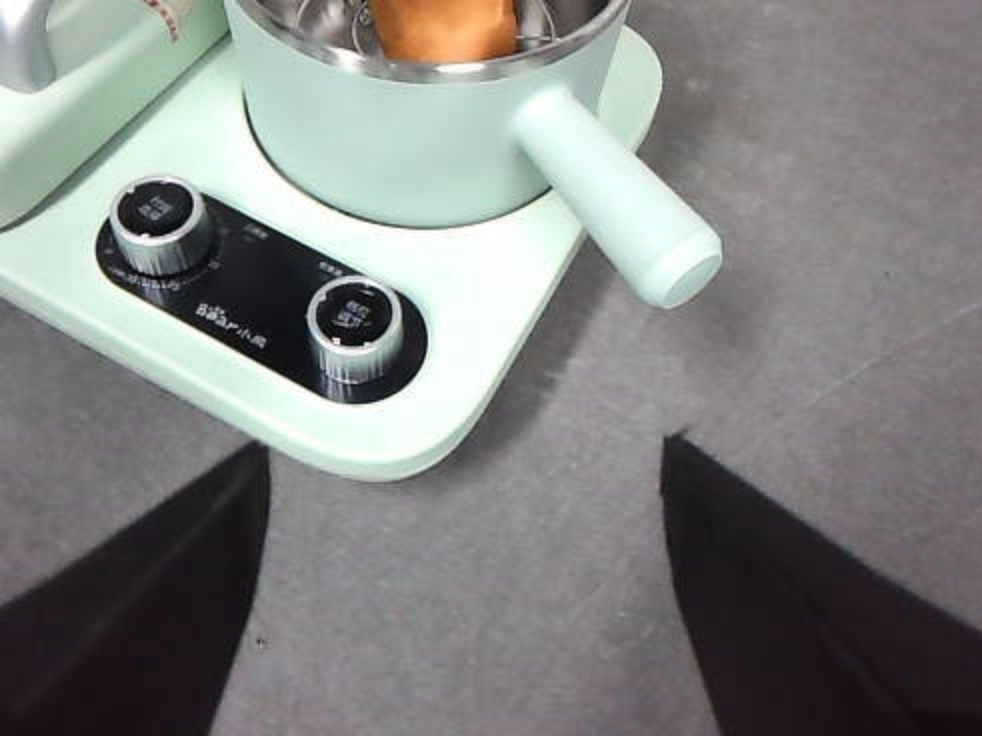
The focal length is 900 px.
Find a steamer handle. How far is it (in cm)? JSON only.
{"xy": [651, 235], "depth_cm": 28.3}
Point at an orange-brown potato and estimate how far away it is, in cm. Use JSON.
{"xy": [433, 17], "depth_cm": 31.9}
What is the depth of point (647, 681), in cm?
32.1
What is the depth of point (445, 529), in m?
0.347
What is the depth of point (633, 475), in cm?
36.5
